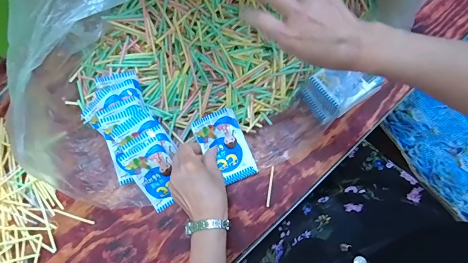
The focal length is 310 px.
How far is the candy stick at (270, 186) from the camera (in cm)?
48.3
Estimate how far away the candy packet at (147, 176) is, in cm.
47.1
